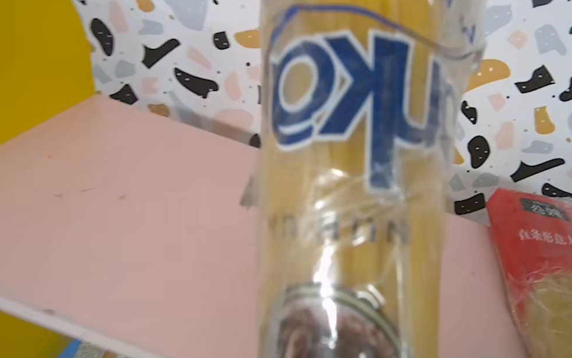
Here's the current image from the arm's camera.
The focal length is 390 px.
Tell me the distance between the camera and the surface at (140, 160).
Options: 20 centimeters | 34 centimeters | 12 centimeters | 56 centimeters
34 centimeters
camera to the surface at (155, 65) distance pls
Options: 54 centimeters | 25 centimeters | 12 centimeters | 6 centimeters
54 centimeters
Pick the nearer of the surface at (499, 239) and the surface at (570, 165).
Options: the surface at (499, 239) | the surface at (570, 165)
the surface at (499, 239)
I'd like to know which is nearer the camera: the surface at (532, 152) or the surface at (485, 243).
Options: the surface at (485, 243) | the surface at (532, 152)
the surface at (485, 243)
From this vantage point, how far off is the surface at (0, 340)?
Options: 10 centimeters | 39 centimeters | 20 centimeters
39 centimeters
What's the as-the-crow-flies distance from the surface at (485, 243) to the surface at (532, 152)?
Options: 61 centimeters | 36 centimeters | 21 centimeters | 105 centimeters
21 centimeters
